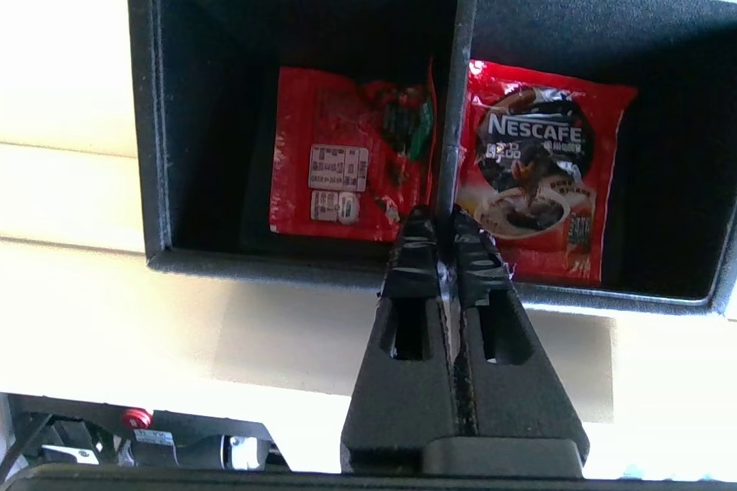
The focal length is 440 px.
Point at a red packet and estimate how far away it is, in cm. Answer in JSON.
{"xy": [342, 157], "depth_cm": 16.6}
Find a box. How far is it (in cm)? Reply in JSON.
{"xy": [159, 137], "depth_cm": 11.9}
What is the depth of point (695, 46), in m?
0.129
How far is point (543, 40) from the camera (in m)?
0.135
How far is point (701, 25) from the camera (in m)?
0.119
